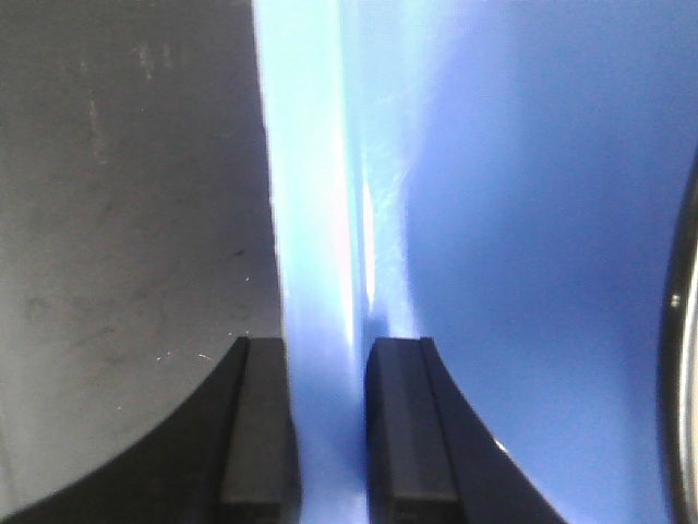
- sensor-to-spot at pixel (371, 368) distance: 9.6 centimeters
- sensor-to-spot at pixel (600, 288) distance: 15.8 centimeters
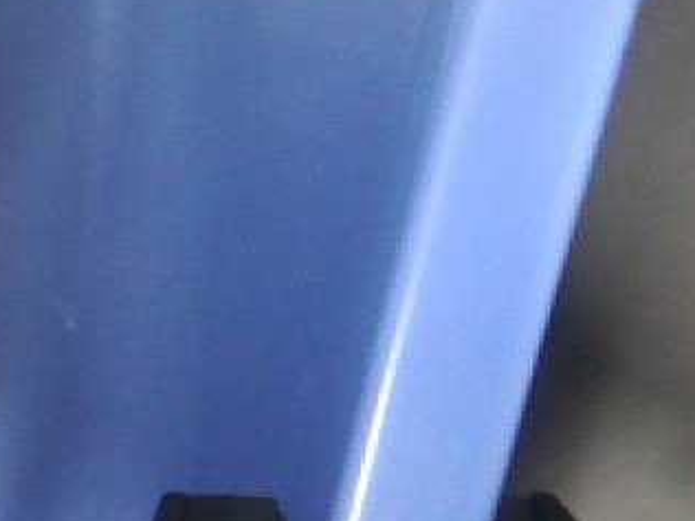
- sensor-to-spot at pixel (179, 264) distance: 15.0 centimeters
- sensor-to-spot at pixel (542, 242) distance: 9.2 centimeters
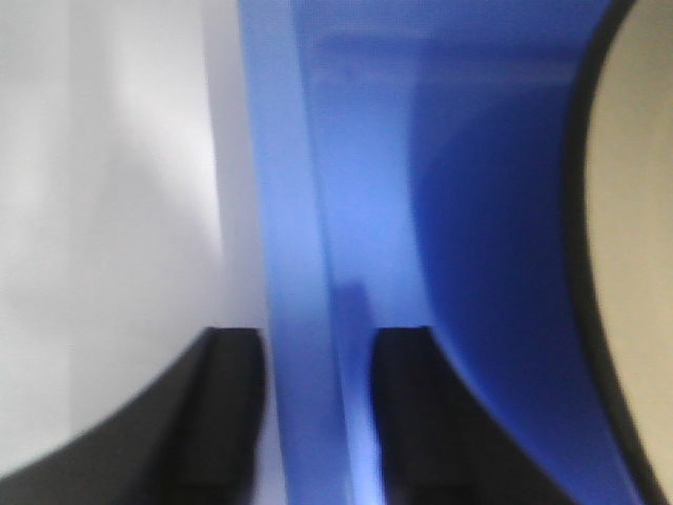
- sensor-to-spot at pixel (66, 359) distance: 14.6 centimeters
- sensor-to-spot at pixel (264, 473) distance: 14.8 centimeters
